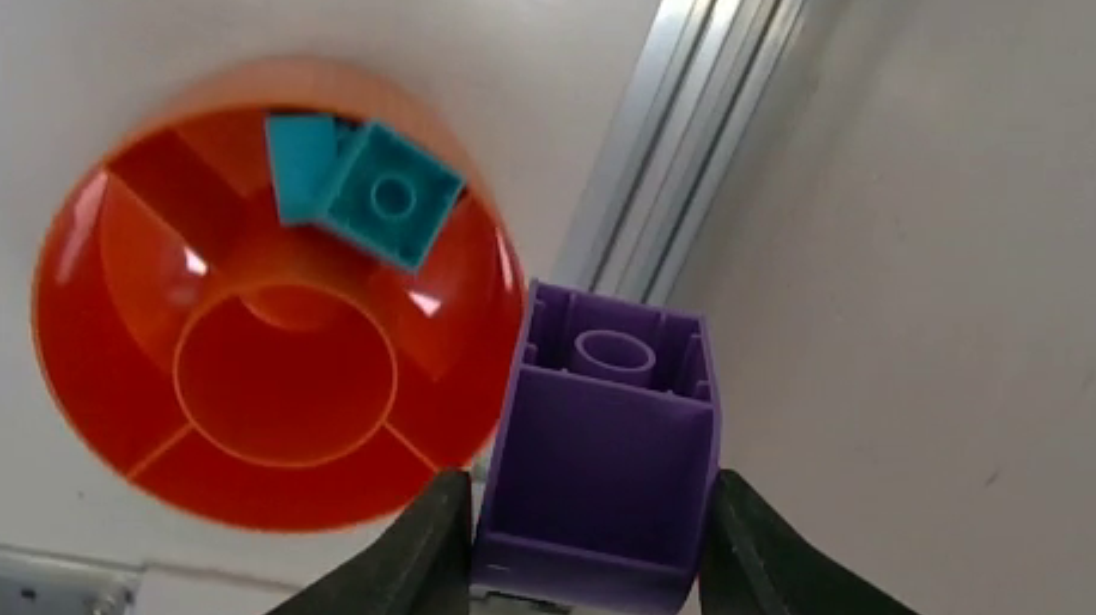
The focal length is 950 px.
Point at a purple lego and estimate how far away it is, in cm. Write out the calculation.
Position in the image: (604, 460)
Opposite edges: (498, 432), (712, 475)
Apparent size = sqrt((712 - 498)**2 + (475 - 432)**2) = 218 px
Real size ~ 3.2 cm
Depth = focal length * real size / apparent size = 950 * 3.2 / 218 = 13.9 cm
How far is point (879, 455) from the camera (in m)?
0.287
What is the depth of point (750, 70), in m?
0.399
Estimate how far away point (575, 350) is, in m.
0.154
